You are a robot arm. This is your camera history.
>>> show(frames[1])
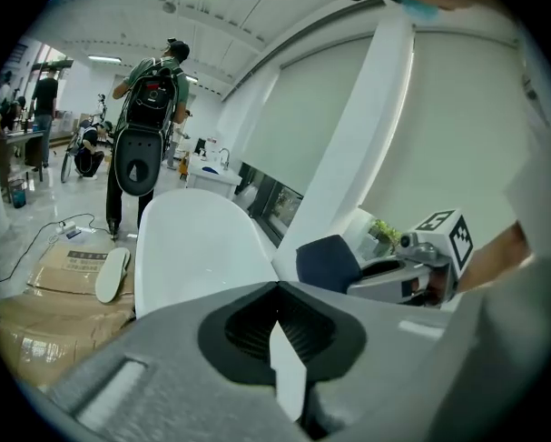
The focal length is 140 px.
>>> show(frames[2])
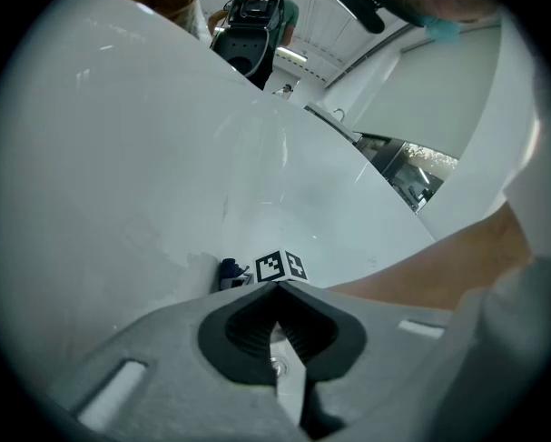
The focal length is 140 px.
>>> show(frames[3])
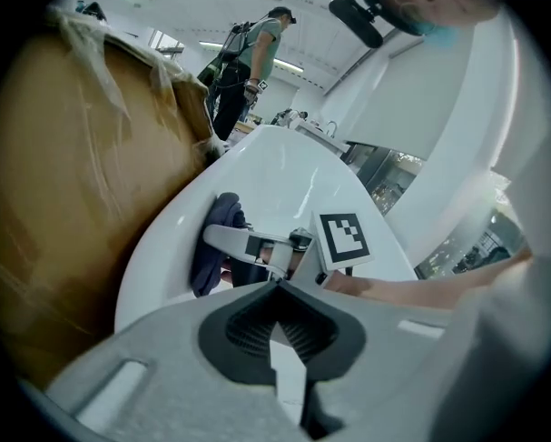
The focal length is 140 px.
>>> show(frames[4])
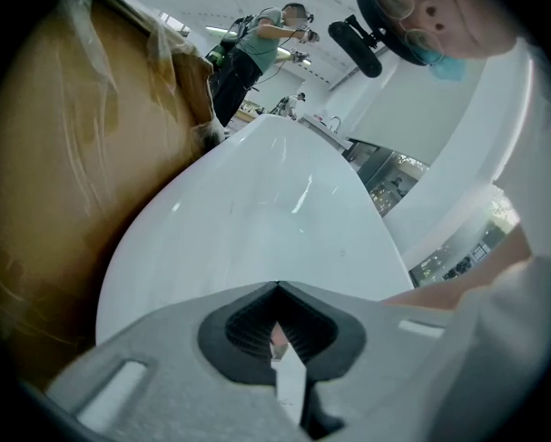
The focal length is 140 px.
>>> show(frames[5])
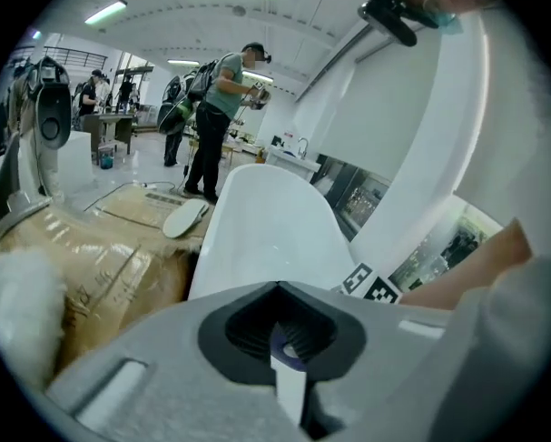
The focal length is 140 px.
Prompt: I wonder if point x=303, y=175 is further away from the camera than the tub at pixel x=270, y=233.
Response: Yep.

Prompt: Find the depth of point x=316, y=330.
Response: Relative to the camera, point x=316, y=330 sits at a depth of 0.065m.

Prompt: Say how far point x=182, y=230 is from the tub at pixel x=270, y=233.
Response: The estimated distance from the tub at pixel x=270, y=233 to point x=182, y=230 is 0.683m.

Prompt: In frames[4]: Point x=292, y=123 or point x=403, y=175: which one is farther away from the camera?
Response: Out of point x=292, y=123 and point x=403, y=175, the one further from the camera is point x=403, y=175.

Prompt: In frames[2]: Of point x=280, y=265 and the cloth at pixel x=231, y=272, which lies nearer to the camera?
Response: Of point x=280, y=265 and the cloth at pixel x=231, y=272, nearest the camera position is point x=280, y=265.

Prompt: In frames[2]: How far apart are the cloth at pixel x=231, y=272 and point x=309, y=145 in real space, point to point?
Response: The segment joining the cloth at pixel x=231, y=272 and point x=309, y=145 has a length of 0.730m.

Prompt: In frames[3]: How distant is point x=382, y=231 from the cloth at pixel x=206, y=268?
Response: A straight line from the cloth at pixel x=206, y=268 to point x=382, y=231 would be 0.594m long.

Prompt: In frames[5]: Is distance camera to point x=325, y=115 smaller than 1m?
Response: Nope.

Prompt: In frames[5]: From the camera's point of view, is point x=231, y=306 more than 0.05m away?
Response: Yep.

